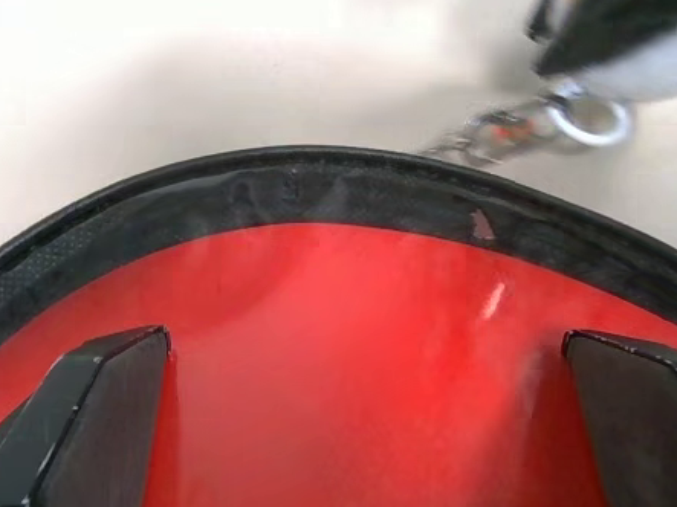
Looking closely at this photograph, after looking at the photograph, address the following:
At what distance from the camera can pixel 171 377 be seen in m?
0.099

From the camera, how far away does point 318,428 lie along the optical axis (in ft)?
0.316

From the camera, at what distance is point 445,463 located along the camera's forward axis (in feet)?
0.310

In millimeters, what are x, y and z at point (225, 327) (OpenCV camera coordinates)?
(-20, 13, 106)

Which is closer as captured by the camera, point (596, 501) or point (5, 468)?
point (5, 468)

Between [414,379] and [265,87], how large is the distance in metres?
0.095

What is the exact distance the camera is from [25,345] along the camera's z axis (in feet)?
0.324

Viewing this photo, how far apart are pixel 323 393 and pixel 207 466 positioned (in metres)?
0.022

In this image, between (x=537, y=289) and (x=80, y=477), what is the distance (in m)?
0.086

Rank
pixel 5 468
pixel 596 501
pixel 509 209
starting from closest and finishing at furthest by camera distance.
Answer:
pixel 5 468, pixel 596 501, pixel 509 209

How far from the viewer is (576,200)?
143 millimetres

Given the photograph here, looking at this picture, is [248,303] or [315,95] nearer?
[248,303]

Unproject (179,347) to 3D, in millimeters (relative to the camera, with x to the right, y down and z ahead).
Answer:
(-27, 16, 103)

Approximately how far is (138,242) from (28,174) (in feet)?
0.159

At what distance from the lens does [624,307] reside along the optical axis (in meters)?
0.113

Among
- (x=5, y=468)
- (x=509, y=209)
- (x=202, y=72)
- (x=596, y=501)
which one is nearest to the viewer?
(x=5, y=468)

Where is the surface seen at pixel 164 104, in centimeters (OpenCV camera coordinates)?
(-4.5, -3.8, 15.8)

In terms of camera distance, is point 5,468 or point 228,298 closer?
point 5,468

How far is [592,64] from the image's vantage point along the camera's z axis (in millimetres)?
135

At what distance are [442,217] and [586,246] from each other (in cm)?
2.8

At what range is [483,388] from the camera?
4.05 inches

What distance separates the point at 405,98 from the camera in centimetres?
16.1

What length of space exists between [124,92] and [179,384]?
0.307 feet
